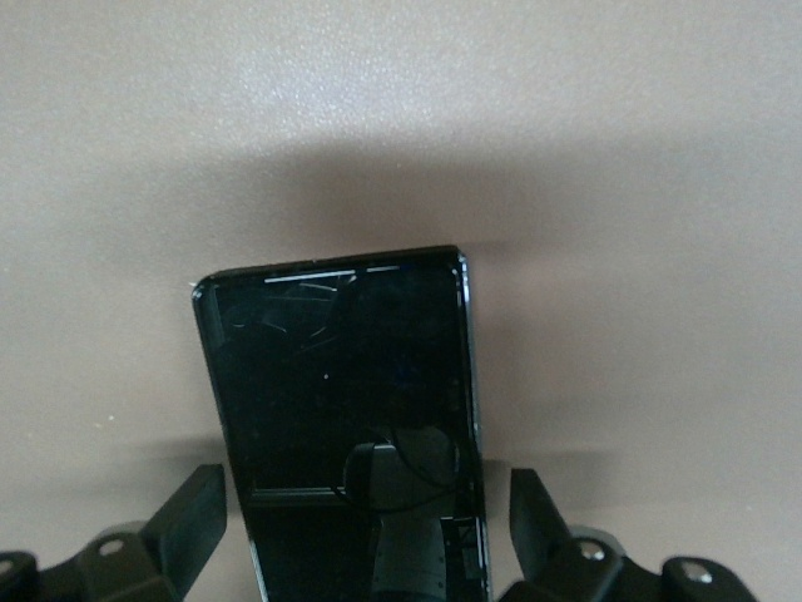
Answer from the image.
Quick one: lateral offset from the jaws to the slim black rectangular smartphone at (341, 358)?
=> 6 millimeters to the left
Teleop check: in the wrist view, should I jog up or down to line up with the slim black rectangular smartphone, and how far?
=> 49 millimeters up
